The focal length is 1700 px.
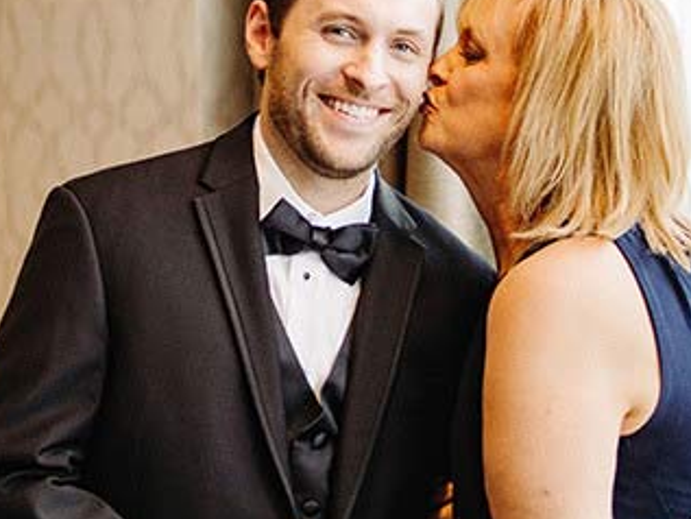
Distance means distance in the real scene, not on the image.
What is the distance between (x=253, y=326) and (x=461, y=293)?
26 cm

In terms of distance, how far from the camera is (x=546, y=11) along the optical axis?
174 centimetres

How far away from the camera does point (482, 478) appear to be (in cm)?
175

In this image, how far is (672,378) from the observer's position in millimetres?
1640

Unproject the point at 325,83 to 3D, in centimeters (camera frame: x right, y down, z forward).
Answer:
(-2, -19, 184)

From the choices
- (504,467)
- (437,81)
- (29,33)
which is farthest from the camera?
(29,33)

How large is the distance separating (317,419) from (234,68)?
1.19 meters

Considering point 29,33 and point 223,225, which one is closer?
point 223,225

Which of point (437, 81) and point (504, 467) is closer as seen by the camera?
point (504, 467)

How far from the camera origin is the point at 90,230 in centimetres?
183

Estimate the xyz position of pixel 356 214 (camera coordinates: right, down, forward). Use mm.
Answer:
(12, -51, 1937)

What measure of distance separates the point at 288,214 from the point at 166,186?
14cm

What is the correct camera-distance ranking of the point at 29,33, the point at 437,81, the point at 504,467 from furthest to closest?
the point at 29,33 → the point at 437,81 → the point at 504,467

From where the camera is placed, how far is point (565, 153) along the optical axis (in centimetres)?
169

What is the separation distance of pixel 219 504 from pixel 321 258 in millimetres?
293

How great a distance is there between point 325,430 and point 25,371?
0.33 metres

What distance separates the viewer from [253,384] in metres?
1.80

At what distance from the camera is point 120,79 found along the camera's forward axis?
115 inches

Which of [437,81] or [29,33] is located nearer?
[437,81]

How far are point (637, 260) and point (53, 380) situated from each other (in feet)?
2.04

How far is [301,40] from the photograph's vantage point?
73.1 inches

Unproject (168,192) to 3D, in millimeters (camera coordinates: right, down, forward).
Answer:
(-196, -74, 1878)

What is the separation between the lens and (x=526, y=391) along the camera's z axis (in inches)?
62.9
